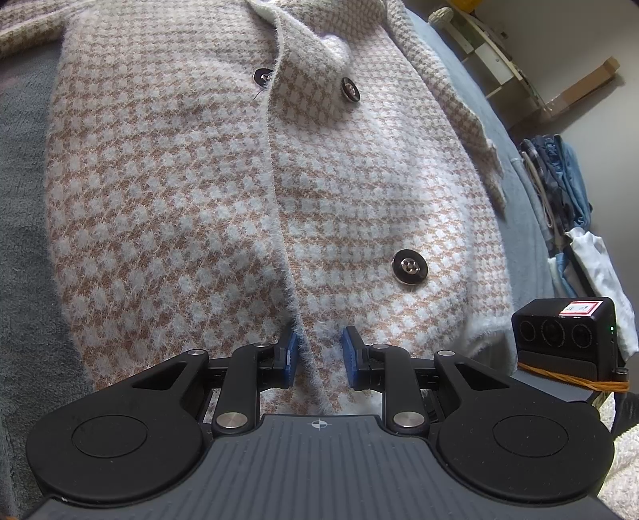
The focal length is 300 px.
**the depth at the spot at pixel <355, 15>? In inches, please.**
11.9 in

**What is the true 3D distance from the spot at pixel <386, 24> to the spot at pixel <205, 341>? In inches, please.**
17.8 in

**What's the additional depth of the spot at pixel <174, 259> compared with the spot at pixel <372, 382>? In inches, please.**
1.4 in

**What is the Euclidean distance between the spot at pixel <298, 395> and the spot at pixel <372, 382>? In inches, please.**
2.3 in

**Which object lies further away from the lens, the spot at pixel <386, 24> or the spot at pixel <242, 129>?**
The spot at pixel <386, 24>

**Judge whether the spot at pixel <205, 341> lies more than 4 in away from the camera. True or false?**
True

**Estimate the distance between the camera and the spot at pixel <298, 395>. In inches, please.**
5.8 in

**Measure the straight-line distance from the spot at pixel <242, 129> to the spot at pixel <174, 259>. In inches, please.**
3.9 in

